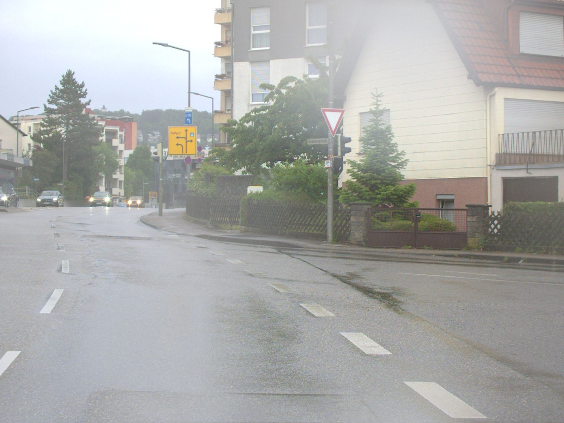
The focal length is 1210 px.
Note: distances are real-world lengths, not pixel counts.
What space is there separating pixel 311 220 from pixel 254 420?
994 inches

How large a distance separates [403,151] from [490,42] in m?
4.06

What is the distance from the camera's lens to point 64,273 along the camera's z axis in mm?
19343

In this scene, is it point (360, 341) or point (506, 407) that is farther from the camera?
point (360, 341)

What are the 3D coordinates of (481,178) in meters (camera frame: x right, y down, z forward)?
(5.48, -0.89, 33.32)

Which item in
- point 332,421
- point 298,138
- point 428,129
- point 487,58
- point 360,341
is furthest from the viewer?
point 298,138

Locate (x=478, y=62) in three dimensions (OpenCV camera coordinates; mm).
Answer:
(5306, -4001, 32712)

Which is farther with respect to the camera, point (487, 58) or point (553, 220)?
point (487, 58)

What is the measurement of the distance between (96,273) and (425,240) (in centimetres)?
1250

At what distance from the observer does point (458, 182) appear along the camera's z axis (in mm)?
34165

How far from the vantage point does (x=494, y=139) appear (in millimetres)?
32816

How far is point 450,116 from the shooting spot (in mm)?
34491

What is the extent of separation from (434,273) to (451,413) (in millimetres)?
13288

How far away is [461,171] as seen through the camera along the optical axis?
3411 centimetres

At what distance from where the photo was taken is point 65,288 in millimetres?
16627

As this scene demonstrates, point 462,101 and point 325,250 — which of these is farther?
point 462,101

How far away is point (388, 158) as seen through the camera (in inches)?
1263

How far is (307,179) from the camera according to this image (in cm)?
3639

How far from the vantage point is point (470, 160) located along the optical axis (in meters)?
33.8

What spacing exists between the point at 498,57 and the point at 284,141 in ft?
34.8

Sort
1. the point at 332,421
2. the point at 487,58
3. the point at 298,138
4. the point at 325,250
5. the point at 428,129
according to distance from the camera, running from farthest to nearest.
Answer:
the point at 298,138 → the point at 428,129 → the point at 487,58 → the point at 325,250 → the point at 332,421

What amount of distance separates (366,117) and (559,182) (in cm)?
892

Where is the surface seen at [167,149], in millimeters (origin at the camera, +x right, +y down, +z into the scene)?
(-5889, -3179, 62229)
